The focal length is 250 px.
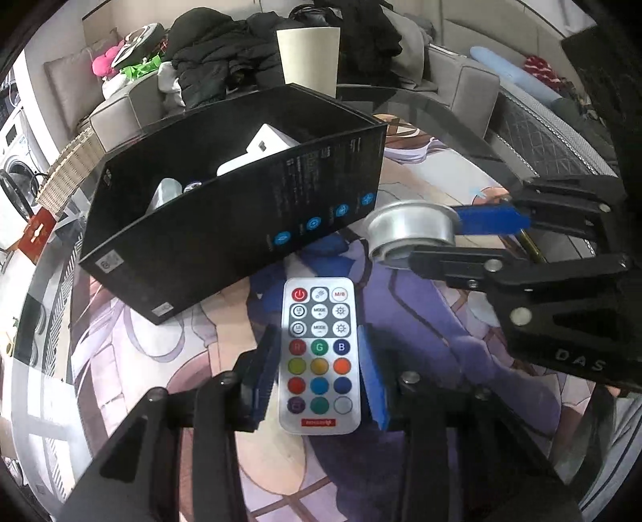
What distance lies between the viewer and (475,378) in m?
0.111

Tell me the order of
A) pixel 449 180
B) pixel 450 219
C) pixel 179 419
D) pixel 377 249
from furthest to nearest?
pixel 449 180
pixel 377 249
pixel 450 219
pixel 179 419

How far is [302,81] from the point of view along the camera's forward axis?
261 mm

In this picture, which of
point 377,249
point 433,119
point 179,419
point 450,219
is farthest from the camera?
point 433,119

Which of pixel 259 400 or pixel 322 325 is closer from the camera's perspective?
pixel 259 400

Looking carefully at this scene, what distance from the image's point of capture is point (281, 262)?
158mm

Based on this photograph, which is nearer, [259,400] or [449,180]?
[259,400]

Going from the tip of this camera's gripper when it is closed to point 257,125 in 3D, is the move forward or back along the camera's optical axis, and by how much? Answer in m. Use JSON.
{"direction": "forward", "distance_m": 0.055}

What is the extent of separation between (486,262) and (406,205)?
1.94 inches

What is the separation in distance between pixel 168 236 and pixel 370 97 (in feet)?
1.340

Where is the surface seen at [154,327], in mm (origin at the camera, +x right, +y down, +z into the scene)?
(-109, 40, 133)

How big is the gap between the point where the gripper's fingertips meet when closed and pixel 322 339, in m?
0.008

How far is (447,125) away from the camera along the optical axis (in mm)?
294

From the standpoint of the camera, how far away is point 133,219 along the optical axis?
14.9 cm

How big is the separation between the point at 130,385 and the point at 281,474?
0.108 meters

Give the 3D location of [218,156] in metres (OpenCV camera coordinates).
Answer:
(-0.088, -0.096, 0.186)

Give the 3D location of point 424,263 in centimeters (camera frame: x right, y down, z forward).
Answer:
(5.4, -0.2, 12.0)

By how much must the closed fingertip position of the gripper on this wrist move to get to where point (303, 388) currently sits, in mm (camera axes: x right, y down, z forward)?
(-7, 24, -21)

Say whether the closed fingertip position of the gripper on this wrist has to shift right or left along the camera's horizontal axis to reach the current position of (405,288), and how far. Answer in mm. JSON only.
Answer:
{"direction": "right", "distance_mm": 53}

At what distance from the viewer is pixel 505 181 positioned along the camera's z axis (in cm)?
21.5

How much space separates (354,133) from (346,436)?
15.3cm

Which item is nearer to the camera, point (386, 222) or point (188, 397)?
point (188, 397)

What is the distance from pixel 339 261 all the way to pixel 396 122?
0.240 metres

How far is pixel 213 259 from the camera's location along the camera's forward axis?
0.125 metres

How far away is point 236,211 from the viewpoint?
0.366ft

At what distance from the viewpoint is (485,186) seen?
7.99 inches

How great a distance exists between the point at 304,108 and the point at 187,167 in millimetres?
110
